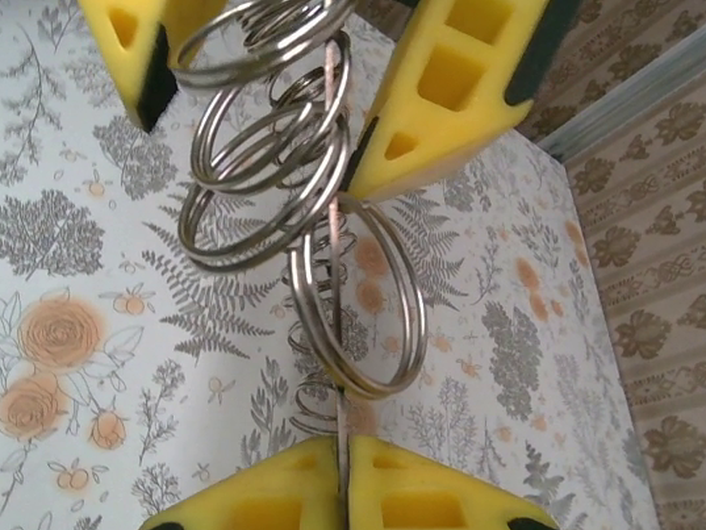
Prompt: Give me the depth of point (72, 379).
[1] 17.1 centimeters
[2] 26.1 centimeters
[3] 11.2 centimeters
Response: 2

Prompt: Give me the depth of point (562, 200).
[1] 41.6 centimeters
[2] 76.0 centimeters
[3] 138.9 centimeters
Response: 2

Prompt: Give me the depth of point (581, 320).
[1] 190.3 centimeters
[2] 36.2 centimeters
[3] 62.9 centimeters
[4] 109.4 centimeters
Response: 3

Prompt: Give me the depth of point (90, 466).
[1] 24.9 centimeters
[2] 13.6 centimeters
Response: 1

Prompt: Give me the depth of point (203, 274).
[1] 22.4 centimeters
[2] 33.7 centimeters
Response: 2

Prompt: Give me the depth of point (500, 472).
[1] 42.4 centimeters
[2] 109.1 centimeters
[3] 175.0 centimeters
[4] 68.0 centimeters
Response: 1

